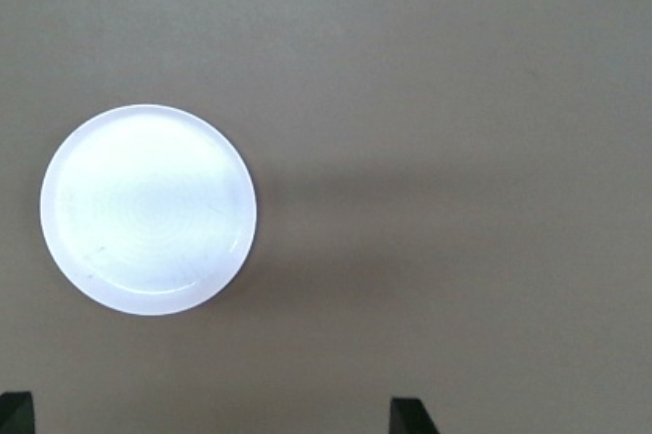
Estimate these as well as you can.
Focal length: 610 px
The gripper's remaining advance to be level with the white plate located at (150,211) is 37.1 cm.
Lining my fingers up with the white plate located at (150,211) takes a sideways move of 7.9 cm left.
